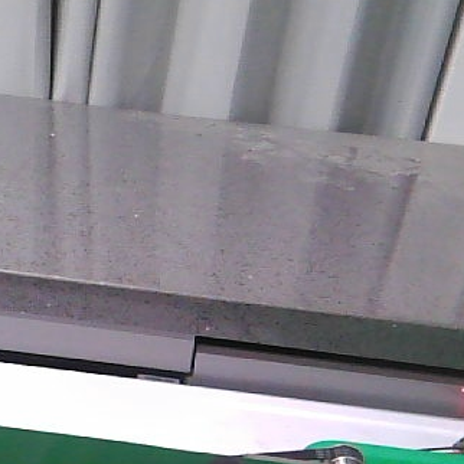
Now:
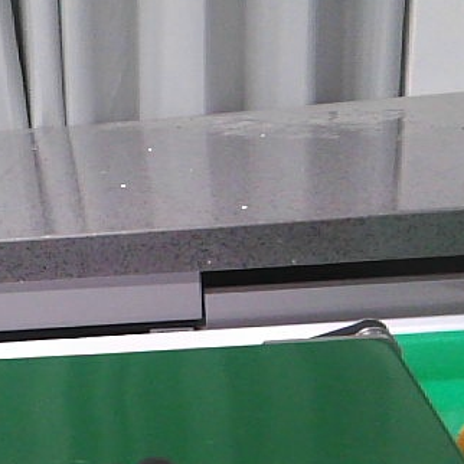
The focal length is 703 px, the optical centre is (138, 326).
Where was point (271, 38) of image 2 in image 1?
[308, 57]
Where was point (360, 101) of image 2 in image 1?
[383, 138]
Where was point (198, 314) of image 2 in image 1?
[187, 369]
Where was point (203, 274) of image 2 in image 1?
[199, 337]
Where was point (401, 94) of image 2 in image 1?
[425, 133]
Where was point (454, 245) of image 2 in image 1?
[440, 357]
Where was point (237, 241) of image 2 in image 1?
[237, 315]
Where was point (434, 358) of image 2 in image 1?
out of view
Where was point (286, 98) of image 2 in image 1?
[310, 120]
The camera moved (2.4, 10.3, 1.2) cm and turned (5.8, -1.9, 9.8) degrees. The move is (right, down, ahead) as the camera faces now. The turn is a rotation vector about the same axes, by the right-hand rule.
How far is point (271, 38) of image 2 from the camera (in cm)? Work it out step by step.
Same point in image 1: (308, 57)
Lens distortion: small
Corrected for the turn = (308, 57) rotated by (-5.8, 1.9, -9.8) degrees = (285, 108)
Disparity in y = 108 - 38 = 70 px
Pixels from centre = 108 - 326 = -218 px
Depth = (focal length · move down - pixels from centre · move ahead) / disparity = (703 · 10.3 - (-218) · 1.2) / 70 = (7240.9 - (-261.6)) / 70 = 7502.5 / 70 = 107.2 cm
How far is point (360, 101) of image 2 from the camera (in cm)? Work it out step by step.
Same point in image 1: (383, 138)
Lens distortion: small
Corrected for the turn = (383, 138) rotated by (-5.8, 1.9, -9.8) degrees = (374, 170)
Disparity in y = 170 - 101 = 69 px
Pixels from centre = 170 - 326 = -156 px
Depth = (focal length · move down - pixels from centre · move ahead) / disparity = (703 · 10.3 - (-156) · 1.2) / 69 = (7240.9 - (-187.2)) / 69 = 7428.1 / 69 = 107.7 cm
